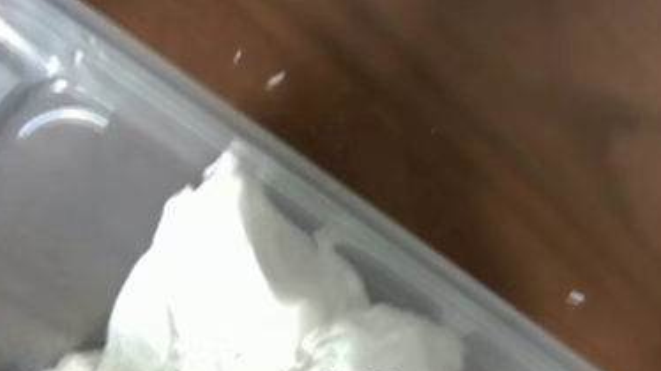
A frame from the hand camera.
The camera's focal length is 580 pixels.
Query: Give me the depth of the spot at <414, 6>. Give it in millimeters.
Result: Estimated at 251 mm.
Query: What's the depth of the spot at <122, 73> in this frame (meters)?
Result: Approximately 0.225 m.
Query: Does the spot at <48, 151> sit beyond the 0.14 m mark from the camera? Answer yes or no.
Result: Yes.
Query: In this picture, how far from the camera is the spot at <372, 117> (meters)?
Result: The spot at <372, 117> sits about 0.244 m away.
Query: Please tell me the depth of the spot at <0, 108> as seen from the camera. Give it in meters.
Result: Somewhere near 0.209 m.
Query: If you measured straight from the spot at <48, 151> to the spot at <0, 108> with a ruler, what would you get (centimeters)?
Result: Best guess: 2.1 cm.
